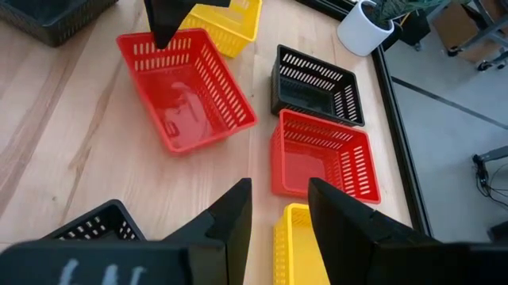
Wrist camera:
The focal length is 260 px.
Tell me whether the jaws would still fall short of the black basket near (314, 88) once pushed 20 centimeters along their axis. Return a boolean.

True

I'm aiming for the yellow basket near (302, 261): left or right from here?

right

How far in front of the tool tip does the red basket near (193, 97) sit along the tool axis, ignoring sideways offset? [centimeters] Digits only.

25

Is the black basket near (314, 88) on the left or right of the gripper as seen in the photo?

right

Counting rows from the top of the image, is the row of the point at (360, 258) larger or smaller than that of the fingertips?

Larger

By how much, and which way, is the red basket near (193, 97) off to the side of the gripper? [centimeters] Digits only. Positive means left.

9

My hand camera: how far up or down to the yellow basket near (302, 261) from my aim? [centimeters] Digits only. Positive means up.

-19

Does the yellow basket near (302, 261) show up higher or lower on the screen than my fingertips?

Lower

